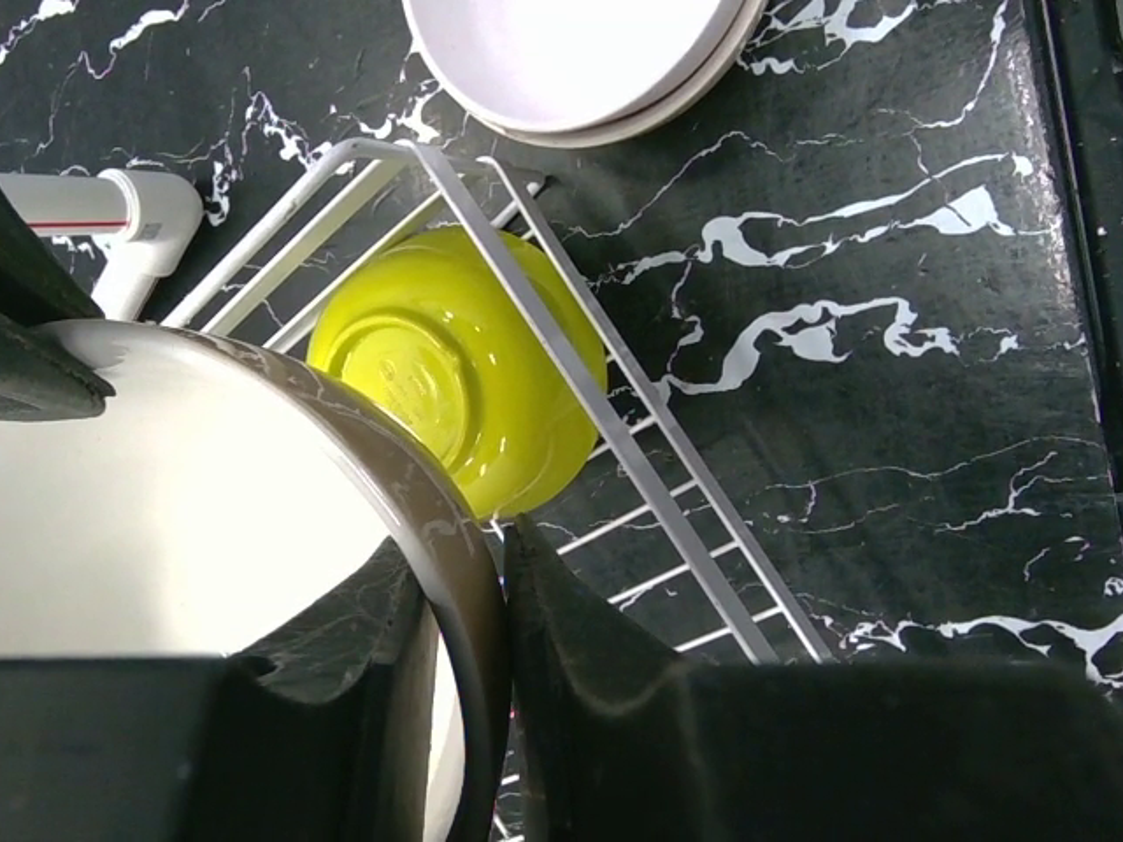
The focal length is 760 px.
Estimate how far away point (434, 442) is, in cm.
24.7
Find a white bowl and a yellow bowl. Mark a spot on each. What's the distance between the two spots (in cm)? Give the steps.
White bowl: at (550, 65), depth ~ 24.4 cm
Yellow bowl: at (422, 337), depth ~ 24.0 cm
Gap in the image plane ~ 9.8 cm
Depth gap = 24.4 - 24.0 = 0.4 cm
Total distance = sqrt(gap in the image plane**2 + depth gap**2) = sqrt(9.8**2 + 0.4**2) = 9.8 cm
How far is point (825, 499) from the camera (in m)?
0.288
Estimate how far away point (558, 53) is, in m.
0.246
